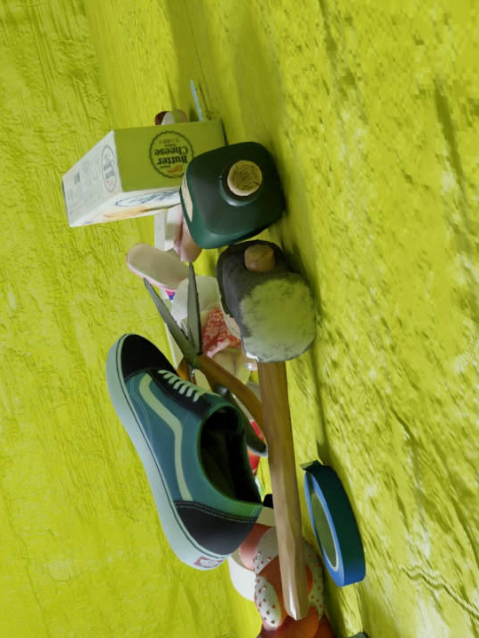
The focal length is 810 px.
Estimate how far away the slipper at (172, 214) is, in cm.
95.4
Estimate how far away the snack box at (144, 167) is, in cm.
79.2
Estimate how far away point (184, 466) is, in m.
0.64
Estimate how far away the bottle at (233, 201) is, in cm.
57.5
